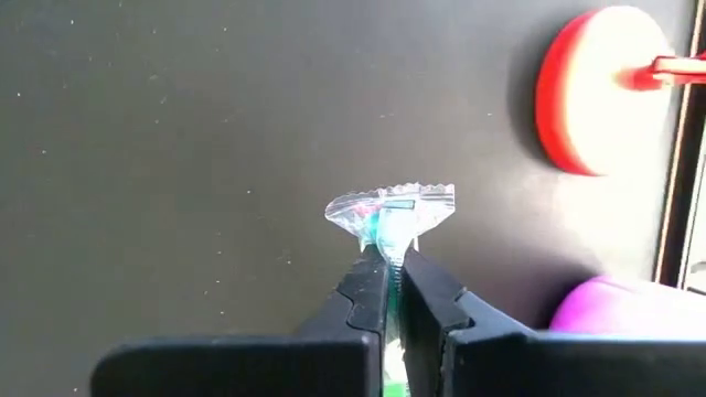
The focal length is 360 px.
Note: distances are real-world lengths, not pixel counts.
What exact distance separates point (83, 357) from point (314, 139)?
0.654 feet

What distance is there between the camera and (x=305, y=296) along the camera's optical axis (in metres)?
0.27

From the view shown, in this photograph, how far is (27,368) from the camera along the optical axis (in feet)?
0.69

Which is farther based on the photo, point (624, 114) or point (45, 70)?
point (624, 114)

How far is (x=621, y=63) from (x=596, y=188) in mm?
124

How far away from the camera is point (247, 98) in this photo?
0.23m

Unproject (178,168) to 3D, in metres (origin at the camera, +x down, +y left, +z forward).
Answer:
(-0.019, 0.112, 0.218)

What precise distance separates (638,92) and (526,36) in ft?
0.39

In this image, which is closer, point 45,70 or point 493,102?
point 45,70

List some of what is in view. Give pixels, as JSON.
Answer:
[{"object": "blue-green candy", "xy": [388, 215]}]

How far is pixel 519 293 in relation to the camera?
0.35m

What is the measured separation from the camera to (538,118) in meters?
0.31

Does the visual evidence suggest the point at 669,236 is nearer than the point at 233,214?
No

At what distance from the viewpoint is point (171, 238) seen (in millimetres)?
224

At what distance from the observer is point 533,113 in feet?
1.04

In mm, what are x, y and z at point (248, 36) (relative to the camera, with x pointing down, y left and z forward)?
(-100, 69, 218)

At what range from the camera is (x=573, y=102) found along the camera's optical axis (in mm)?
296

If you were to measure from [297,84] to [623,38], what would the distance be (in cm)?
28.2
